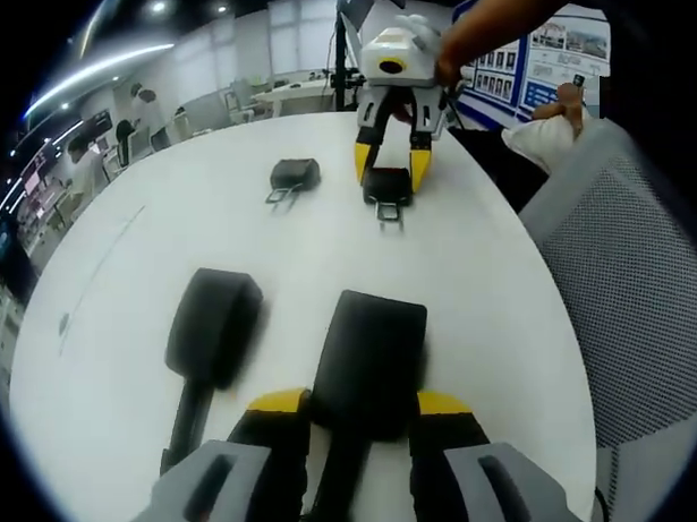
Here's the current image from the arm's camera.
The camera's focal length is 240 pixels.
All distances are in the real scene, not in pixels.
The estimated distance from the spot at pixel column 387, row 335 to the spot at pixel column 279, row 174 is 21.8 cm.
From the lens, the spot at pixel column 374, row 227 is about 21.2 cm away.
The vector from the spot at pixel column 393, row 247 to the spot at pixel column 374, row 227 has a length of 3.0 cm.
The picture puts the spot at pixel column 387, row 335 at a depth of 11.2 cm.
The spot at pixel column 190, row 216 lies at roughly 24.5 cm from the camera.
